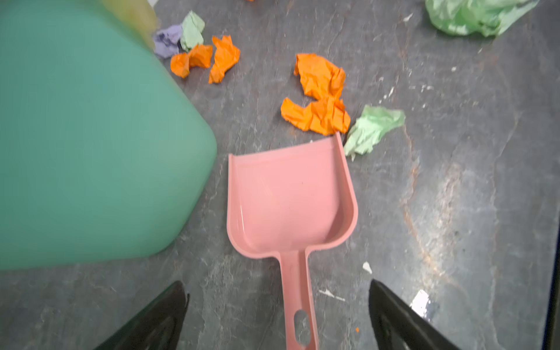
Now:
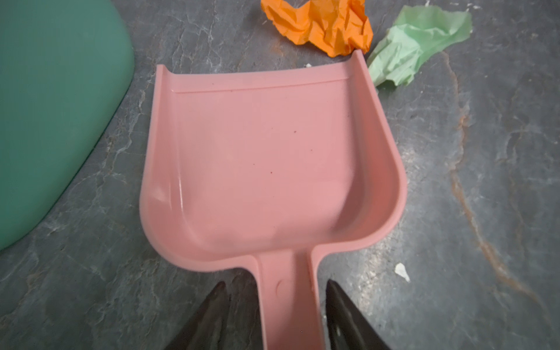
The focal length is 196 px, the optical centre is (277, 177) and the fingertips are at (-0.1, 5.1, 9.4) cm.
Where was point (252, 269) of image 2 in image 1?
[277, 257]
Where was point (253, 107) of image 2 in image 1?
[279, 170]
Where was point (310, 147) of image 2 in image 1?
[311, 191]
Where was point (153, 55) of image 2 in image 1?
[225, 144]
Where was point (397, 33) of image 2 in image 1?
[361, 122]
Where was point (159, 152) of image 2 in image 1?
[233, 199]
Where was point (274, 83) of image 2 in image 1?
[291, 155]
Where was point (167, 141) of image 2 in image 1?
[236, 193]
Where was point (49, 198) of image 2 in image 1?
[183, 223]
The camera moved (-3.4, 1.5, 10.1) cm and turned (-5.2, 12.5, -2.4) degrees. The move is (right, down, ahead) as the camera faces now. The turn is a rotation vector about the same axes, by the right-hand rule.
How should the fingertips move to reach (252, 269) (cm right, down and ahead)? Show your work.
Same point in image 1: (277, 257)
Lens distortion: small, but non-square pixels can throw off triangulation
Estimated depth: about 8.6 cm
Right of the camera: about -1.1 cm
Down from the camera: about 3.8 cm
Offset = (right, down, depth) - fingertips = (-1.1, 3.8, 8.6) - (-0.1, 5.1, 9.4) = (-1.0, -1.3, -0.8) cm
Between the fingers? maybe
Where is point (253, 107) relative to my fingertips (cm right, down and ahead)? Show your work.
Same point in image 1: (279, 170)
Lens distortion: small, but non-square pixels can throw off triangulation
Estimated depth: about 14.2 cm
Right of the camera: about -1.7 cm
Down from the camera: about -4.8 cm
Offset = (right, down, depth) - fingertips = (-1.7, -4.8, 14.2) - (-0.1, 5.1, 9.4) = (-1.6, -9.9, 4.8) cm
Between the fingers? no
